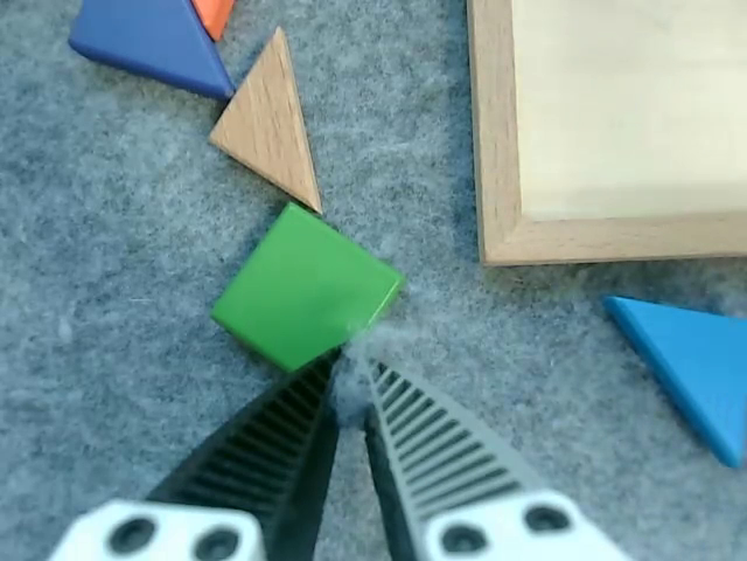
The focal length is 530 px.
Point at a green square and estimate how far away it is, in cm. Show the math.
Position in the image: (306, 288)
Endpoints: (263, 356), (348, 240)
Apparent span = √((348 − 263)² + (356 − 240)²) = 144 px
True span ≈ 3.5 cm
Depth = focal length × true span / apparent span = 530 × 3.5 / 144 = 12.9 cm
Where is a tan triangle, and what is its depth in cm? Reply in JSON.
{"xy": [271, 122], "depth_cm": 13.4}
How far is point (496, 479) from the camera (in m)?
0.082
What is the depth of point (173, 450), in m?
0.138
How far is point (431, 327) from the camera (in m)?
0.136
